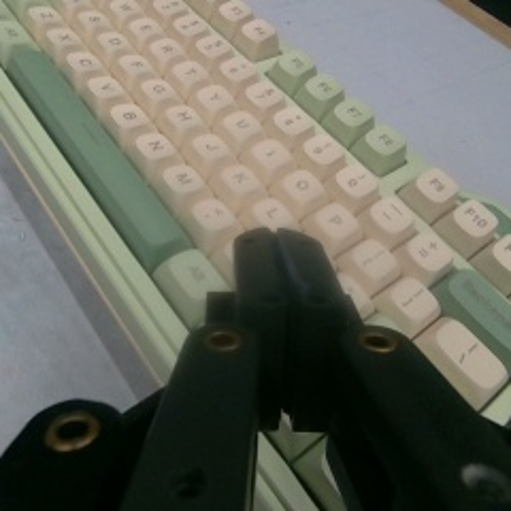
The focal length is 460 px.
If one arm comes in from the left edge of the photo and another from the right, which arm is nearer to the space bar, left or right?
A. right
B. left

B

Does the right side of the frame lie nearer to the space bar than the left side does?
A. yes
B. no

B

